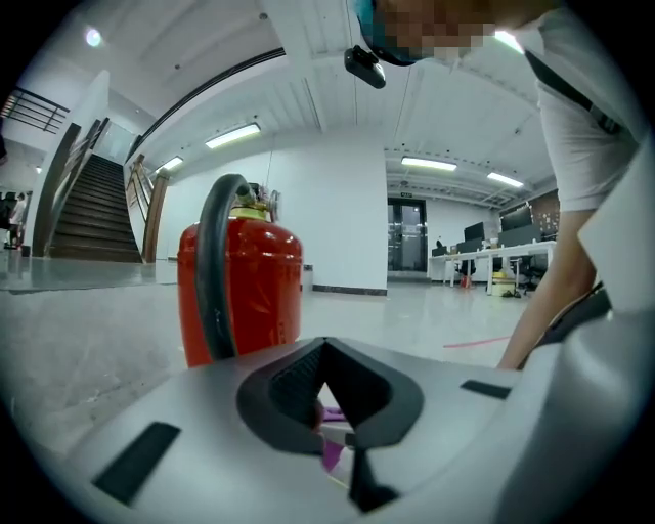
<question>Quick check: how far is the spot at pixel (368, 268) from the spot at pixel (258, 146)?
A) 5 feet
B) 10 feet</question>
<answer>B) 10 feet</answer>
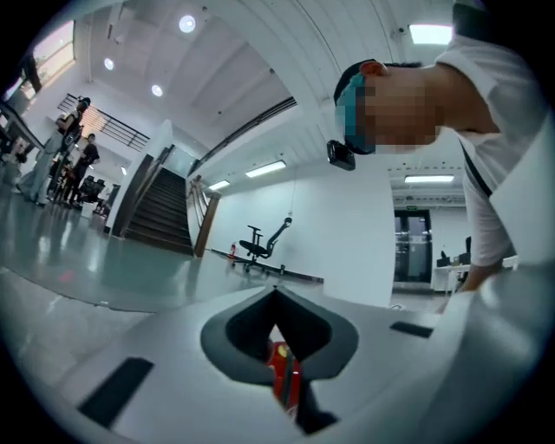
<question>Quick check: how far is the spot at pixel (298, 182) from the spot at pixel (168, 209)?
A) 5 feet
B) 10 feet</question>
<answer>B) 10 feet</answer>
